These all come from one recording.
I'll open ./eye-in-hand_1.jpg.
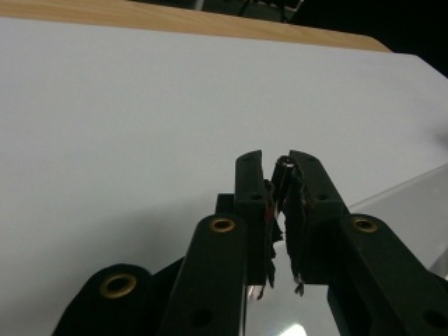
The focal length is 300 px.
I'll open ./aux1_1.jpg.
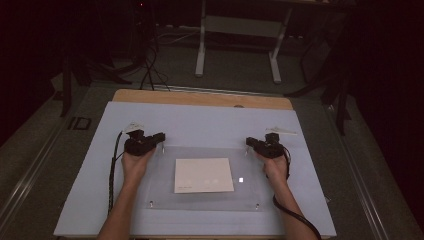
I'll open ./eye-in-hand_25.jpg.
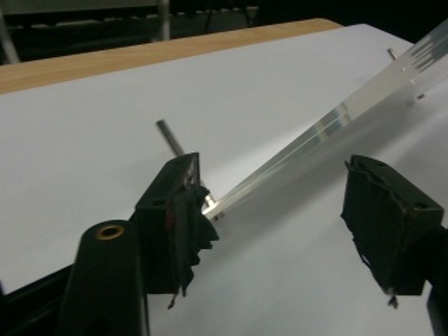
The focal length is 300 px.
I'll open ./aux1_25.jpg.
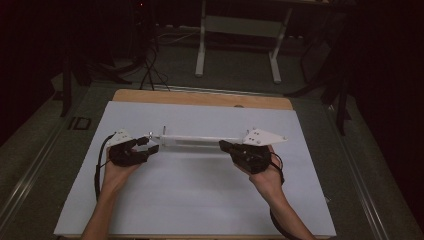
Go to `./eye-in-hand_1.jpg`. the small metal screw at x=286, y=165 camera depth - 98 mm
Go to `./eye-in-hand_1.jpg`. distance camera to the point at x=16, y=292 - 109 mm
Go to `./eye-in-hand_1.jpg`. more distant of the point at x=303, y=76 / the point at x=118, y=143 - The point at x=303, y=76
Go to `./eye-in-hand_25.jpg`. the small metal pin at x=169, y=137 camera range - 253 mm
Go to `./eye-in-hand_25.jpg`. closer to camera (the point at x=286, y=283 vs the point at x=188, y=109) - The point at x=286, y=283
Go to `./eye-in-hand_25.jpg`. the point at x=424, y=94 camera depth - 373 mm
